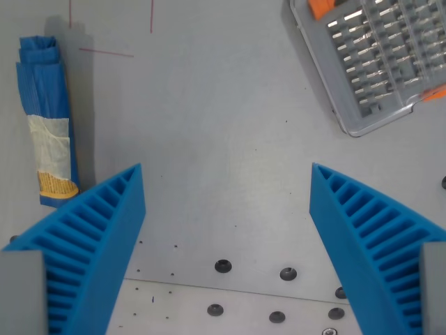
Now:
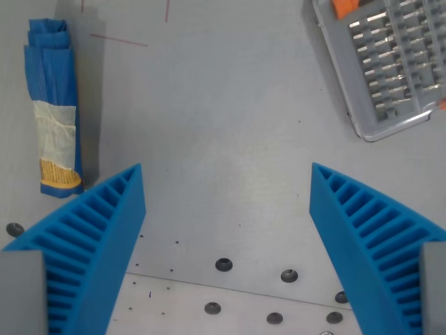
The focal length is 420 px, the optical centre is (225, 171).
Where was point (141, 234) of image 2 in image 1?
[140, 239]
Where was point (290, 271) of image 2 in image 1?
[289, 269]
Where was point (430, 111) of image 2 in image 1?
[412, 103]
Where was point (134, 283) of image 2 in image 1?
[136, 288]
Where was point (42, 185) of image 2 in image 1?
[41, 196]
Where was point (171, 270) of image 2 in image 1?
[172, 274]
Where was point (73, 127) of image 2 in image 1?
[67, 138]
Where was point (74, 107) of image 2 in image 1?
[67, 119]
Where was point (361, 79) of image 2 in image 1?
[343, 77]
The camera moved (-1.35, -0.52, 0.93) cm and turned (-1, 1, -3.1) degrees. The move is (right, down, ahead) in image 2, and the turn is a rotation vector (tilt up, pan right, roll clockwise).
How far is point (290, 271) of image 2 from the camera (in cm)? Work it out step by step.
In image 1: (289, 269)
Lens distortion: small
With the camera's turn undone = (289, 269) rotated by (1, -1, 3.1) degrees = (276, 264)
Shift in x = 276 - 290 = -14 px
Pixels from centre = 276 - 225 = 51 px
Depth = (focal length * move right - pixels from centre * move ahead) / shift = (420 * (-1.35) - 51 * 0.93) / (-14) = (-567 - 47.43) / (-14) = -614.43 / (-14) = 43.9 cm
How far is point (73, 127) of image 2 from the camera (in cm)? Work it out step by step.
In image 1: (67, 138)
Lens distortion: small
With the camera's turn undone = (67, 138) rotated by (1, -1, 3.1) degrees = (61, 122)
Shift in x = 61 - 73 = -12 px
Pixels from centre = 61 - 225 = -164 px
Depth = (focal length * move right - pixels from centre * move ahead) / shift = (420 * (-1.35) - (-164) * 0.93) / (-12) = (-567 - (-152.52)) / (-12) = -414.48 / (-12) = 34.5 cm
